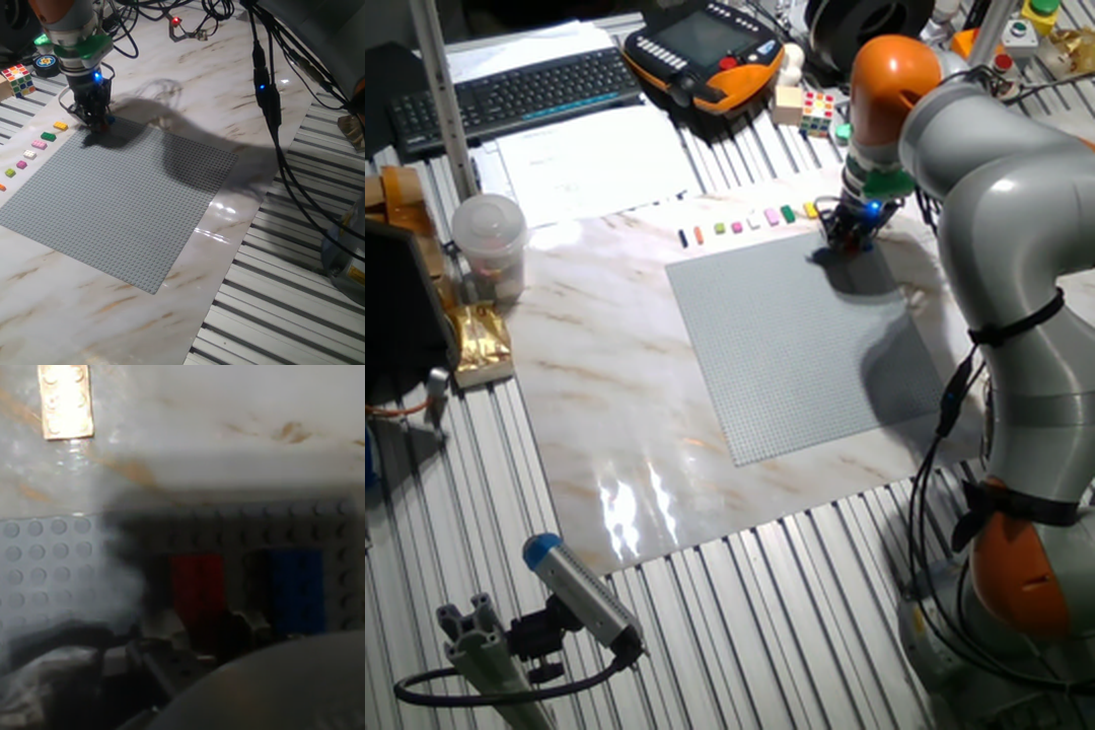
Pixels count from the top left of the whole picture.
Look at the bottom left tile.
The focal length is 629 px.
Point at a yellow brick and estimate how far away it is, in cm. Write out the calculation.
Location: (66, 388)
Edges: (40, 390), (90, 385)
Apparent size = √((90 − 40)² + (390 − 385)²) = 50 px
Real size ≈ 1.6 cm
Distance from the camera = focal length × real size / apparent size = 629 × 1.6 / 50 = 20.1 cm
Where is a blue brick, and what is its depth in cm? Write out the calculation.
Location: (293, 587)
Edges: (270, 593), (324, 590)
Apparent size = √((324 − 270)² + (593 − 590)²) = 54 px
Real size ≈ 1.7 cm
Distance from the camera = focal length × real size / apparent size = 629 × 1.7 / 54 = 19.8 cm
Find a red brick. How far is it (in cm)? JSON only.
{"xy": [198, 585], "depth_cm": 20.7}
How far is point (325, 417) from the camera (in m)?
0.213
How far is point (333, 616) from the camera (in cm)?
21.2
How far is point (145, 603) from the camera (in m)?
0.213
